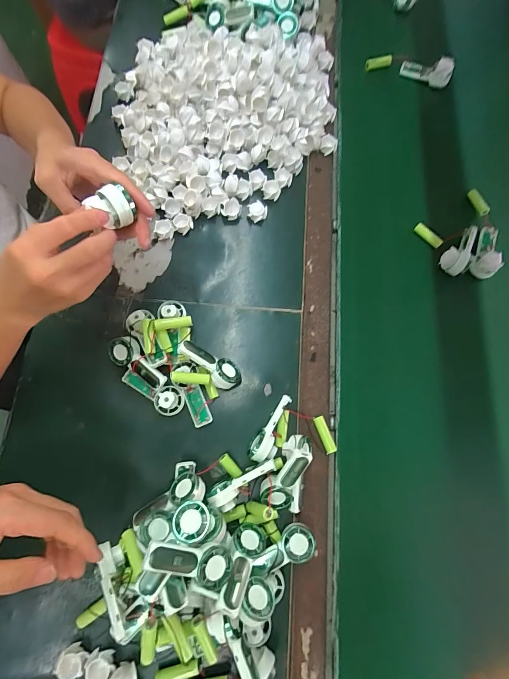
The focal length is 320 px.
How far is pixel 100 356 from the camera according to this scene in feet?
1.584

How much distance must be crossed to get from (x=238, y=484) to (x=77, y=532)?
175 millimetres

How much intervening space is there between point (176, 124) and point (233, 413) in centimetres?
49.0

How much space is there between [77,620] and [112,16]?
1319 millimetres

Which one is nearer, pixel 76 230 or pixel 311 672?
pixel 76 230

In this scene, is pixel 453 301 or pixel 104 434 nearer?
pixel 104 434

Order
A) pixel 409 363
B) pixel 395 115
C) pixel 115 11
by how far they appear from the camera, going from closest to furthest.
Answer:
pixel 409 363 → pixel 395 115 → pixel 115 11

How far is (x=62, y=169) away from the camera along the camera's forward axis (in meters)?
0.330

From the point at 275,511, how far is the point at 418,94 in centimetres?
85.2

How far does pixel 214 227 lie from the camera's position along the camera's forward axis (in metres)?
0.535

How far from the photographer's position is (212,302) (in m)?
0.498

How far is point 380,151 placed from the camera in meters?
0.799

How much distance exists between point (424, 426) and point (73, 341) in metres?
0.624

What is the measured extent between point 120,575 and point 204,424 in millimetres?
186

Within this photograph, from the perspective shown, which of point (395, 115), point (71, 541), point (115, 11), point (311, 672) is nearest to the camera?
point (71, 541)

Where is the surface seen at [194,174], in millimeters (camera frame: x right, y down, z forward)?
(-97, -265, 516)

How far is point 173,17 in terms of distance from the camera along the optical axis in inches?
26.43

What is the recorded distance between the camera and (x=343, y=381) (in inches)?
24.69

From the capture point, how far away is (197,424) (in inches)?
17.38

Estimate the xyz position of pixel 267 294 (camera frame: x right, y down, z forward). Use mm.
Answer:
(21, -70, 505)

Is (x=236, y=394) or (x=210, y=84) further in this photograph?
(x=210, y=84)

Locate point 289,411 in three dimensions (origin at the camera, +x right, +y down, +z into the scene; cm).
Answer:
(4.9, 10.0, 44.8)

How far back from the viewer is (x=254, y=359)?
1.567 feet
